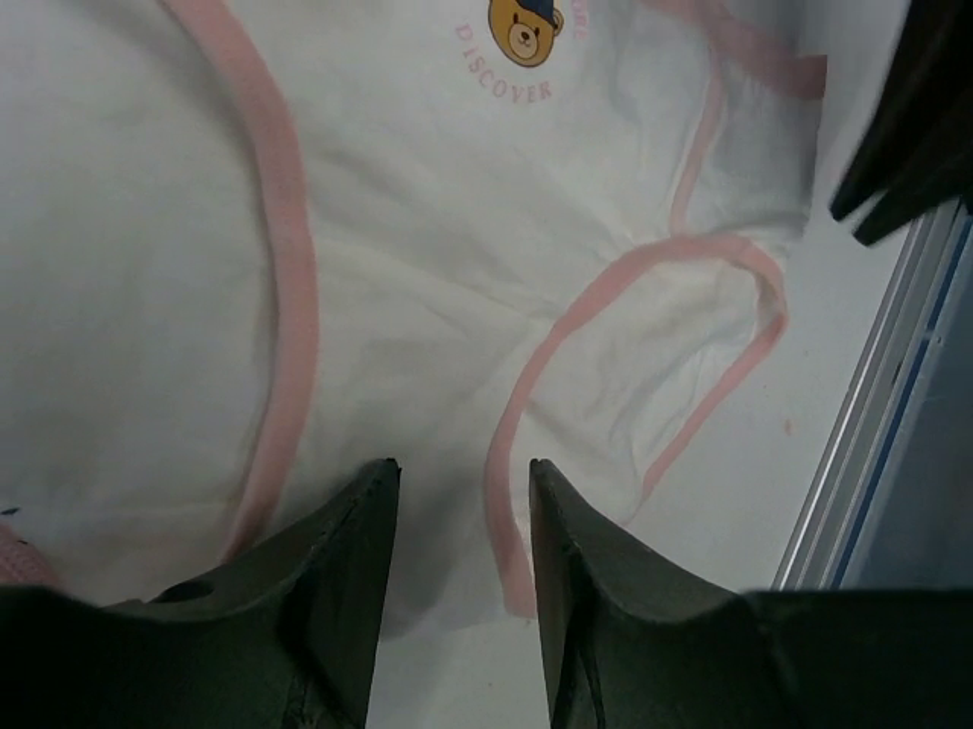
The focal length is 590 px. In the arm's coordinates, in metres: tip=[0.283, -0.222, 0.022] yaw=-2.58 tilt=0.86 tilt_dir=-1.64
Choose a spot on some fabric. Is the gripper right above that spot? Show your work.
Fabric: pixel (558, 213)
Going straight down, the gripper lands at: (436, 453)
Gap right in the image: about 0.040 m
Gap up in the image: about 0.064 m
Image right, in the arm's axes = (cos(yaw), sin(yaw)) = (cos(-2.58), sin(-2.58)) = (-0.846, -0.533)
Image up, in the arm's axes = (-sin(yaw), cos(yaw)) = (0.533, -0.846)
Move = gap right * image right + gap up * image up = 0.040 * (-0.846, -0.533) + 0.064 * (0.533, -0.846) = (0.000, -0.075) m
Target = tip + move = (0.283, -0.222) + (0.000, -0.075) = (0.283, -0.297) m
Distance to move = sqrt(0.000^2 + (-0.075)^2) = 0.075 m
Lined up (within 0.02 m)? 0.075 >= 0.02, so no
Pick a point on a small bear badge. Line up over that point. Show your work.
Small bear badge: pixel (525, 26)
Going straight down, the gripper lands at: (436, 453)
Gap right in the image: about 0.026 m
Gap up in the image: about 0.110 m
Image right, in the arm's axes = (cos(yaw), sin(yaw)) = (cos(-2.58), sin(-2.58)) = (-0.846, -0.533)
Image up, in the arm's axes = (-sin(yaw), cos(yaw)) = (0.533, -0.846)
Move = gap right * image right + gap up * image up = 0.026 * (-0.846, -0.533) + 0.110 * (0.533, -0.846) = (0.037, -0.107) m
Target = tip + move = (0.283, -0.222) + (0.037, -0.107) = (0.320, -0.329) m
Distance to move = sqrt(0.037^2 + (-0.107)^2) = 0.113 m
Lined up before moving (within 0.02 m)? 0.113 >= 0.02, so no
